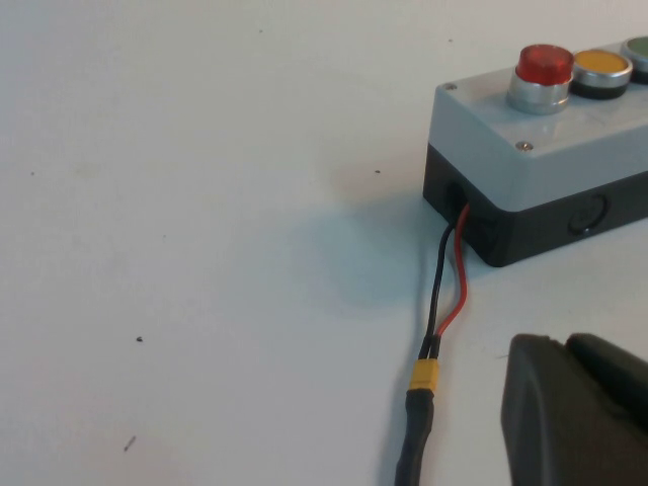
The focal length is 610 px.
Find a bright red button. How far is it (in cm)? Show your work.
Position in the image: (545, 65)
Opposite edges: (519, 59), (571, 69)
Span in the image = sqrt((571 - 519)^2 + (69 - 59)^2) = 53 px
Real span ≈ 2.3 cm
Distance = focal length * real span / span in the image = 610 * 2.3 / 53 = 26.5 cm
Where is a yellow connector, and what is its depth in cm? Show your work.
Position in the image: (426, 369)
Opposite edges: (413, 374), (438, 375)
Span in the image = sqrt((438 - 413)^2 + (375 - 374)^2) = 25 px
Real span ≈ 1.0 cm
Distance = focal length * real span / span in the image = 610 * 1.0 / 25 = 24.4 cm
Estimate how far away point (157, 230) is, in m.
0.336
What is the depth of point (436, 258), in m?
0.314
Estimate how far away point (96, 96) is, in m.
0.449
